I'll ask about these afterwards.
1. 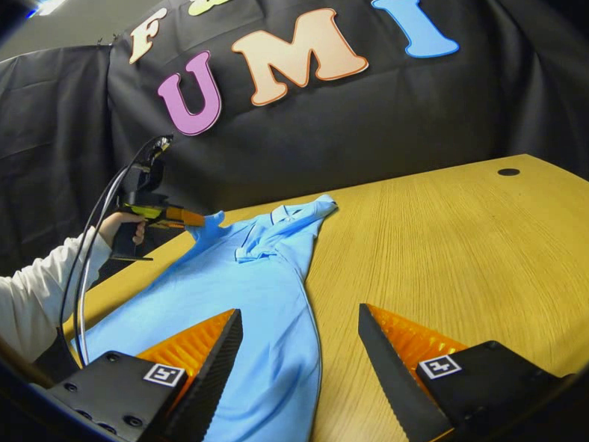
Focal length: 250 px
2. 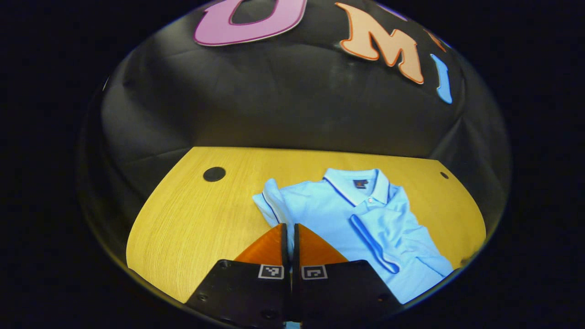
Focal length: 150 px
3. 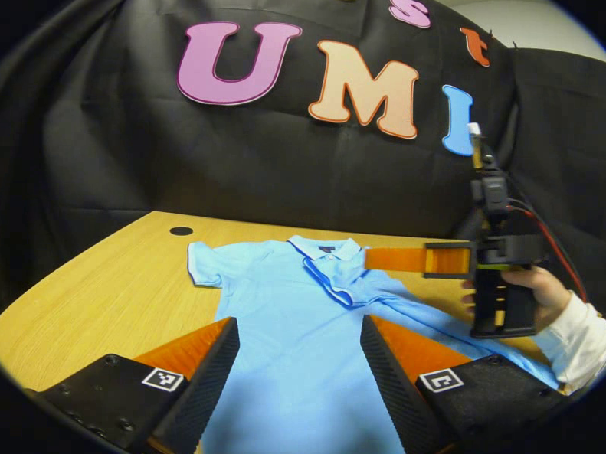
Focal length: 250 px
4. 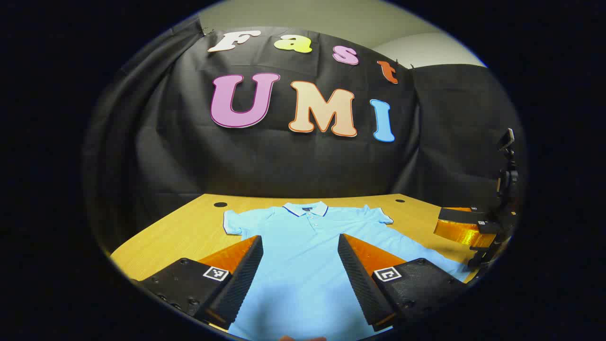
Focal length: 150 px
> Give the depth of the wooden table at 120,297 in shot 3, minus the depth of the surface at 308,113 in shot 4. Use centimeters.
-39 centimeters.
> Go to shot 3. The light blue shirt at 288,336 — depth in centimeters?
About 25 centimeters.
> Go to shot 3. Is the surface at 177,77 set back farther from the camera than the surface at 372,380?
Yes.
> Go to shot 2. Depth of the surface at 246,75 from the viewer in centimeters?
About 26 centimeters.
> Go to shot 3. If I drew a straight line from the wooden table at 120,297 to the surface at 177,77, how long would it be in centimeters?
About 60 centimeters.
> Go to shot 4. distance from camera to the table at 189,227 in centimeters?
About 30 centimeters.
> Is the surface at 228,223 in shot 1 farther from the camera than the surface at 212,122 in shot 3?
Yes.
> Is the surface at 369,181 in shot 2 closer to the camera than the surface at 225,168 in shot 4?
Yes.
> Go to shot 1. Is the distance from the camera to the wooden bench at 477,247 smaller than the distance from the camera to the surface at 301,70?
Yes.
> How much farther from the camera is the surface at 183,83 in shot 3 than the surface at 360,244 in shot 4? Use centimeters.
36 centimeters.
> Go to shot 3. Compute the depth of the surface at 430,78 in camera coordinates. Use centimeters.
About 56 centimeters.
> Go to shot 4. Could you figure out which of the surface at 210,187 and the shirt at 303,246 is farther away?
The surface at 210,187.
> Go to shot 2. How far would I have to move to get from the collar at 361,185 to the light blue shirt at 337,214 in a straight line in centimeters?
About 11 centimeters.
